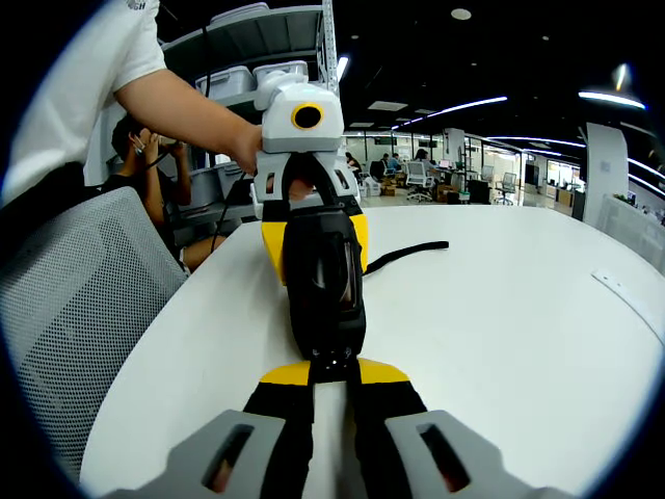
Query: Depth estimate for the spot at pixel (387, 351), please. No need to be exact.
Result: The camera is 13 cm from the spot at pixel (387, 351).
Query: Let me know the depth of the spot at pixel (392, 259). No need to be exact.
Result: I'd estimate 25 cm.
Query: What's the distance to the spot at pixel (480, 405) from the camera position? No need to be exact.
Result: Its depth is about 8 cm.
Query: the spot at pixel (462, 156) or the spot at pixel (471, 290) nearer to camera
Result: The spot at pixel (471, 290) is nearer.
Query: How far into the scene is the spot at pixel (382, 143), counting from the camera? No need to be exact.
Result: About 530 cm from the camera.
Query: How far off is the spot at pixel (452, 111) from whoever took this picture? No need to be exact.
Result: 411 cm, roughly.
